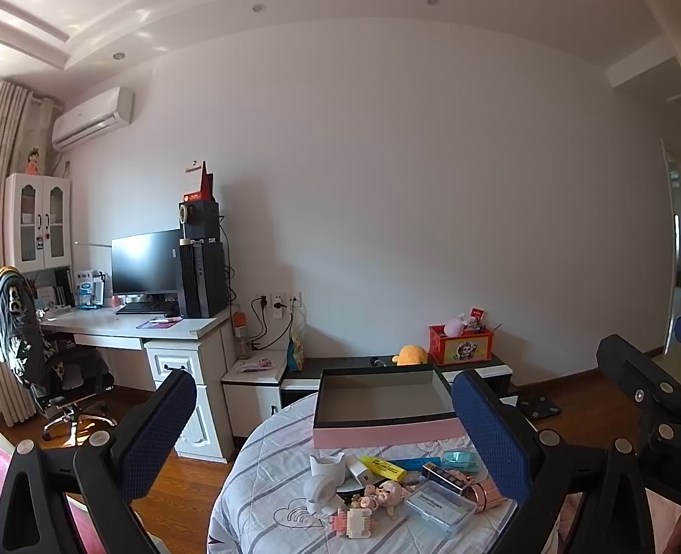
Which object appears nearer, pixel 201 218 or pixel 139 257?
pixel 201 218

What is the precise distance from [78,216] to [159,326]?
143.1cm

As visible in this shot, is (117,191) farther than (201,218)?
Yes

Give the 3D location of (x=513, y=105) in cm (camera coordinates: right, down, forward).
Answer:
(119.0, -115.9, 161.6)

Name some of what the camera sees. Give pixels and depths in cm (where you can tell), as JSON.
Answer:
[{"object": "red box", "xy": [461, 347], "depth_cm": 153.9}, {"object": "white cup", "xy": [326, 467], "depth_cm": 39.9}, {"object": "striped white cloth", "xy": [279, 550]}, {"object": "clear plastic case", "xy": [439, 507]}, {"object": "rose-gold cylinder", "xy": [487, 495], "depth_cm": 30.4}, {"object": "yellow highlighter", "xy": [383, 468], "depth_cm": 40.4}]

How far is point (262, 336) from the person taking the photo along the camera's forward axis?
1.741m

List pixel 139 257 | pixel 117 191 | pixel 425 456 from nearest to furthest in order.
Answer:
pixel 425 456 → pixel 139 257 → pixel 117 191

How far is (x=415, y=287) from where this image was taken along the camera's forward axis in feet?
5.690

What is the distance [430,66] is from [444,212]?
0.990m

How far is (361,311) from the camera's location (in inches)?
68.92

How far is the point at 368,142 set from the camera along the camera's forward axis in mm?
1663

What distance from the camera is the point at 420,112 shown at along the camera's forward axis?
1639 millimetres

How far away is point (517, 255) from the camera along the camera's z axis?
170.9cm

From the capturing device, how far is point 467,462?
394mm

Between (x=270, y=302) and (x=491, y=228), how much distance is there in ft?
4.561

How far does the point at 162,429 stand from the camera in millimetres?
76

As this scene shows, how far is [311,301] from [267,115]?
45.40 inches

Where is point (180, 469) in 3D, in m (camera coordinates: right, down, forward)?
(-0.803, 0.987, 1.198)
